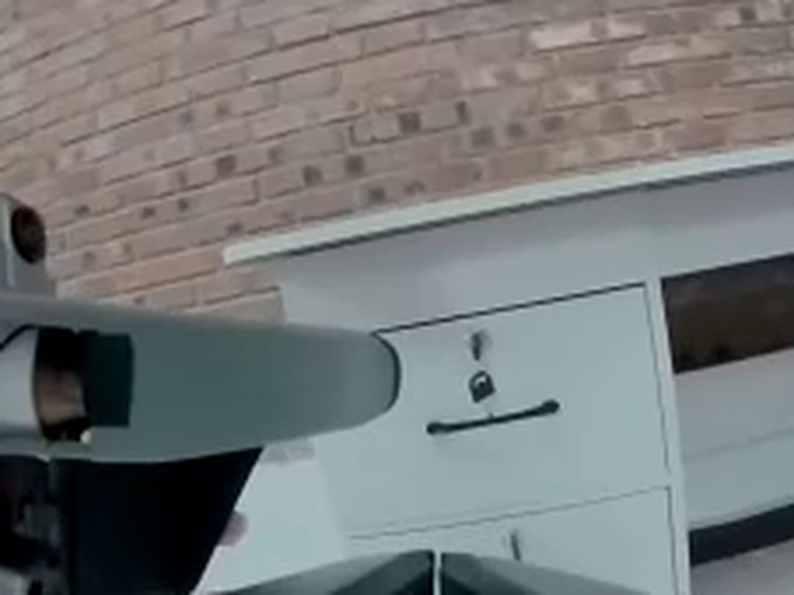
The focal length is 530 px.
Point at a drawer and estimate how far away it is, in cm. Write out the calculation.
Location: (529, 404)
Endpoints: (321, 442), (656, 387)
Span in the image = sqrt((656 - 321)^2 + (442 - 387)^2) = 339 px
Actual span ≈ 30.4 cm
Depth = focal length * actual span / span in the image = 530 * 30.4 / 339 = 47.5 cm
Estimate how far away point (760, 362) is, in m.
0.855
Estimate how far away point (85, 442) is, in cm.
9.6
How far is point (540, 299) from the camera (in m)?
0.445
